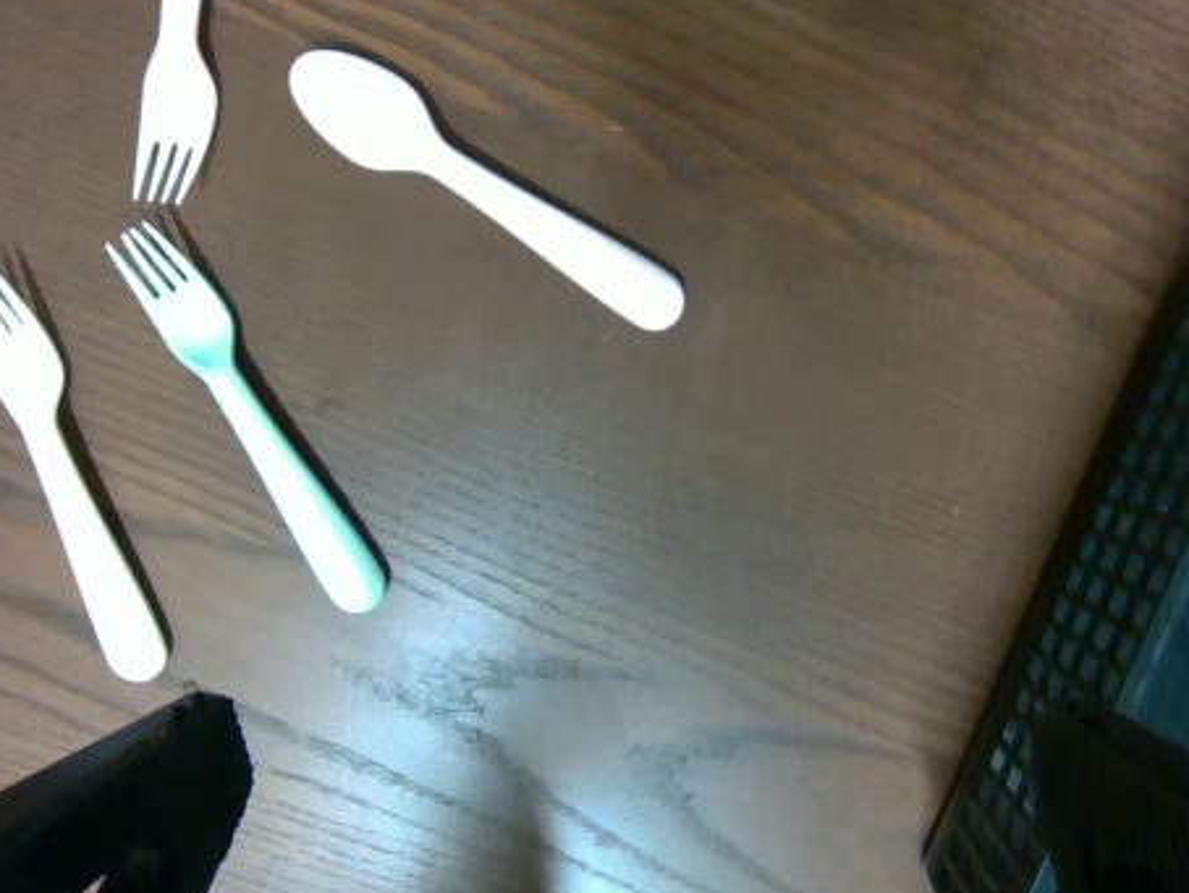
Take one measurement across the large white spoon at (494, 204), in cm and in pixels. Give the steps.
Actual size: about 16.3 cm
Edges: (296, 60), (664, 328)
Size in the image = sqrt((664 - 296)^2 + (328 - 60)^2) = 455 px
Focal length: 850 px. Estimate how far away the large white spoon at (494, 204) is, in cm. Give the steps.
Distance = focal length * actual size / size in the image = 850 * 16.3 / 455 = 30.5 cm
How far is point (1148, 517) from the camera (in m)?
0.276
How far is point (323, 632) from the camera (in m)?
0.329
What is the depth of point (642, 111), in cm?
31.0
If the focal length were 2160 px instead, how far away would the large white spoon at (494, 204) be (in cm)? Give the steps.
Distance = focal length * actual size / size in the image = 2160 * 16.3 / 455 = 77.4 cm
